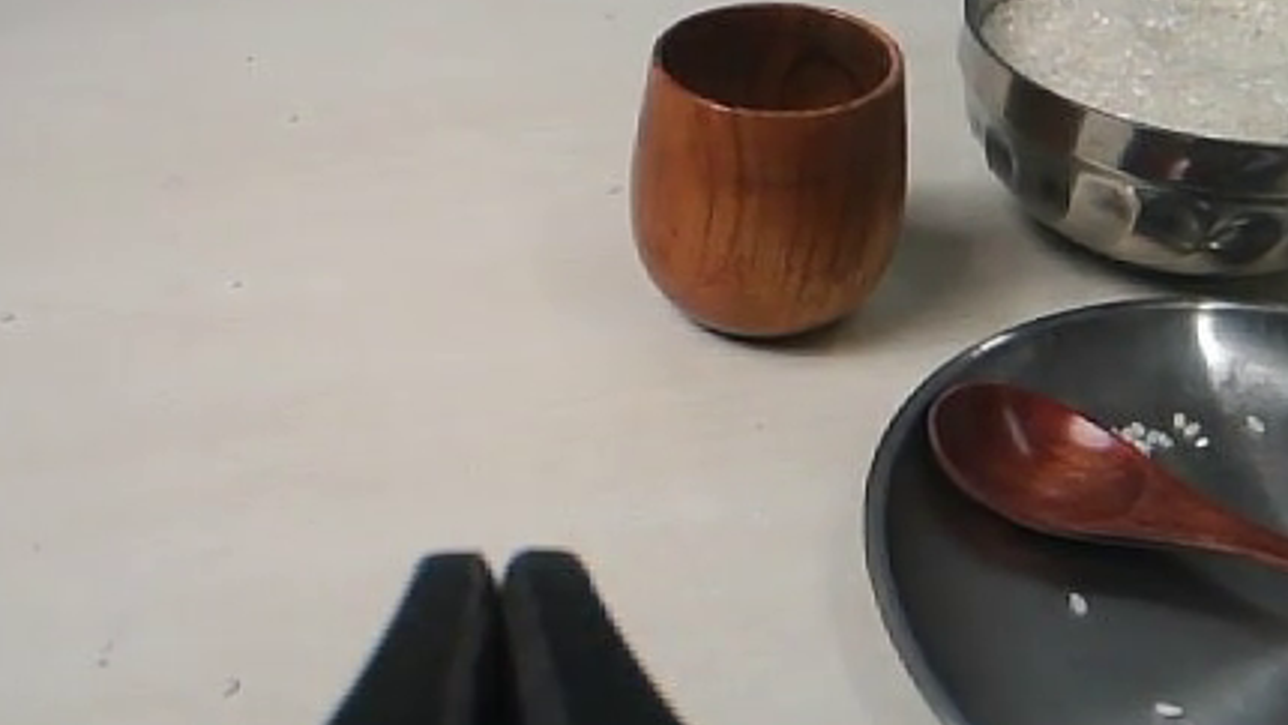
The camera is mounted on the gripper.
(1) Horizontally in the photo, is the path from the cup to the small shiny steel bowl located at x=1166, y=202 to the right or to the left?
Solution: Right
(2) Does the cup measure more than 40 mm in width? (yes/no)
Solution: Yes
